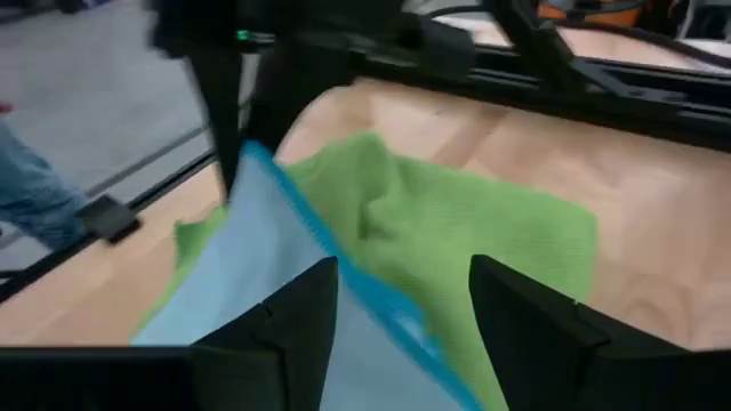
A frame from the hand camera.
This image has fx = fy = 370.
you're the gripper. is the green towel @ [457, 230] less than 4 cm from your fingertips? No.
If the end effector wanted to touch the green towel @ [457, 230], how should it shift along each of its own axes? Right: 3.8 cm, down: 2.5 cm, forward: 8.6 cm.
